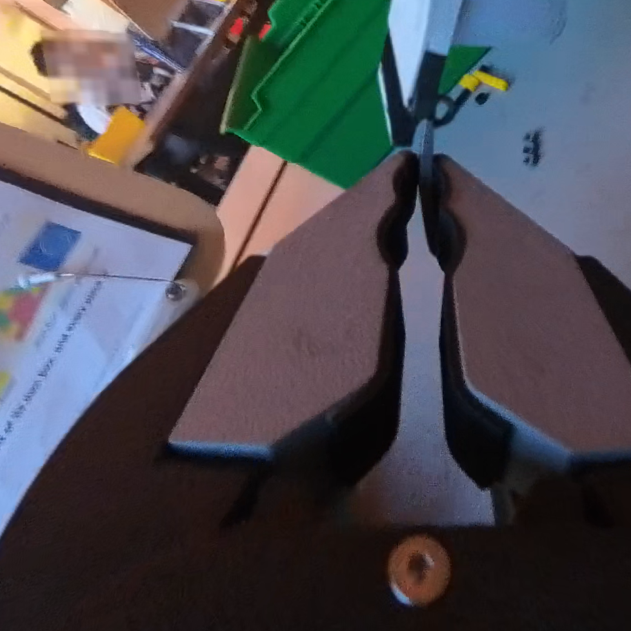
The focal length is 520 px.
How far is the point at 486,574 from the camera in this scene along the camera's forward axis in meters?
0.05

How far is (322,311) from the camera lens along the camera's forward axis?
0.09 meters

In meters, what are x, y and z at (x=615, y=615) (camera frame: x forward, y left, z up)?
(0.049, -0.028, -0.026)

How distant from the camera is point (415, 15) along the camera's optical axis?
11.3 centimetres

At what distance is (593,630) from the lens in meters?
0.05

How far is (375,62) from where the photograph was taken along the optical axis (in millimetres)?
309

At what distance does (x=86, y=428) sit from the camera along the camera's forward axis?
7.8 centimetres

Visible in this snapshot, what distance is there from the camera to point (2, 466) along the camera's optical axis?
1.144 ft

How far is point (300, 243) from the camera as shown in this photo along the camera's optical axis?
10.0 cm

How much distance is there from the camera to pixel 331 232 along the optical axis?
10.1 cm

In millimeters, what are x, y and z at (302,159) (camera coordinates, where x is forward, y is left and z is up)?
(363, 5, 115)

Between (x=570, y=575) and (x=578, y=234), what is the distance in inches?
6.83

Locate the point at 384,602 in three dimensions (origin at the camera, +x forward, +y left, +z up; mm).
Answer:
(54, -8, -25)
